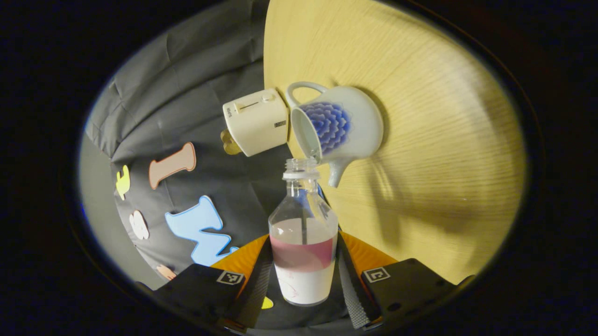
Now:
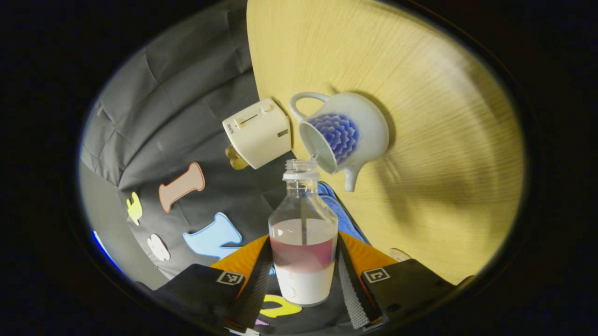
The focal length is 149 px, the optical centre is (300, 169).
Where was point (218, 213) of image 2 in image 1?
[204, 196]
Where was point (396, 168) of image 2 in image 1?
[386, 170]
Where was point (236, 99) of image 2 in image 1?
[241, 86]
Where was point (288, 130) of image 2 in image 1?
[285, 122]
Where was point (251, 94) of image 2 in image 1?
[256, 83]
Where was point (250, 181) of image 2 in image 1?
[240, 167]
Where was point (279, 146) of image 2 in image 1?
[274, 137]
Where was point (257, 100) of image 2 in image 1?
[261, 88]
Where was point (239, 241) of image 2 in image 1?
[220, 227]
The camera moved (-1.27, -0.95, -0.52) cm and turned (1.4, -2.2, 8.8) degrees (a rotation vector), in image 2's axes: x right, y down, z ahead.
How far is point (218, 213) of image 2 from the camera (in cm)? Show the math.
Same point in image 1: (204, 196)
Lens distortion: too large to triangulate
Depth ~ 51.0 cm
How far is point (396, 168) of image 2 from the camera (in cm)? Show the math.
Same point in image 1: (386, 170)
Lens distortion: too large to triangulate
Depth ~ 16.3 cm
